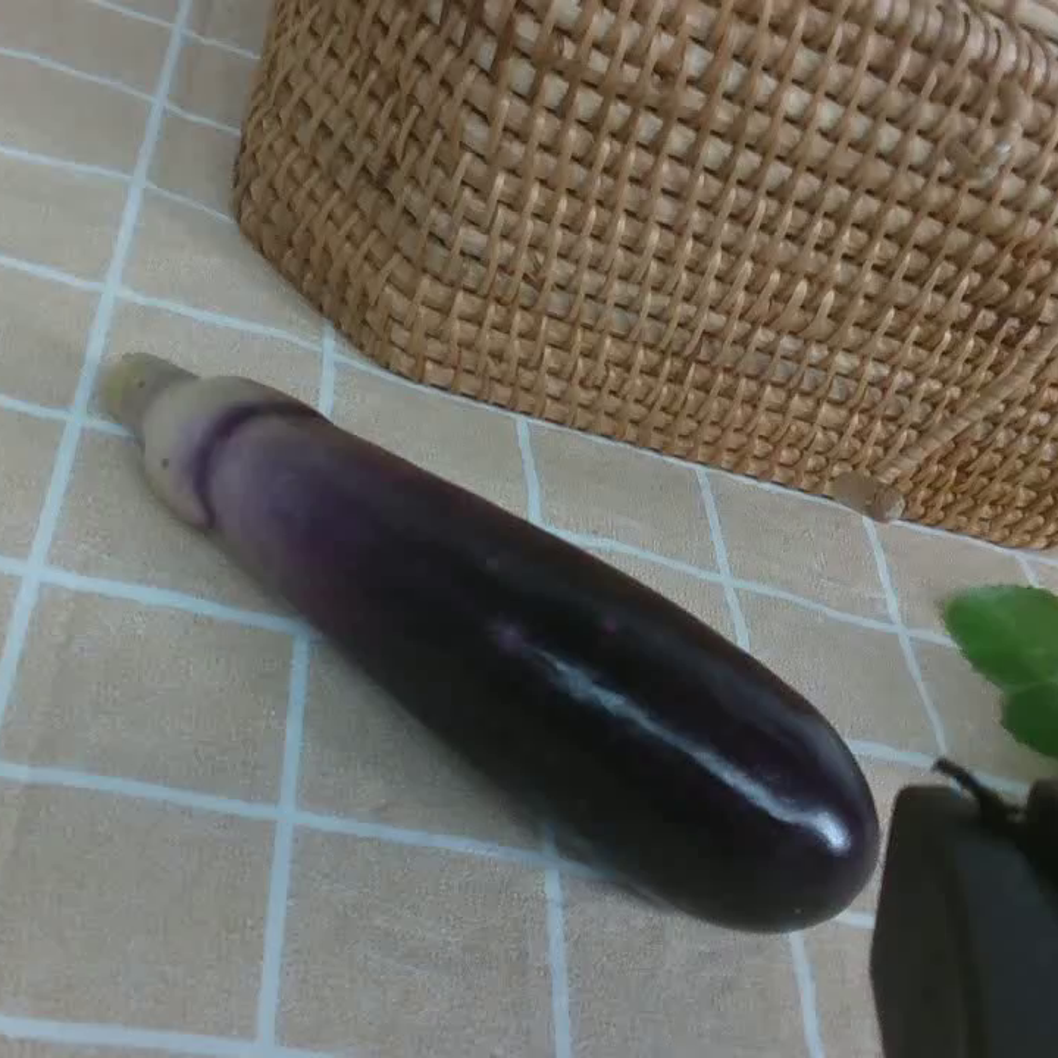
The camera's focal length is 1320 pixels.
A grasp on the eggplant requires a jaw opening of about 0.04 m.
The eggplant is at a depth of 0.21 m.
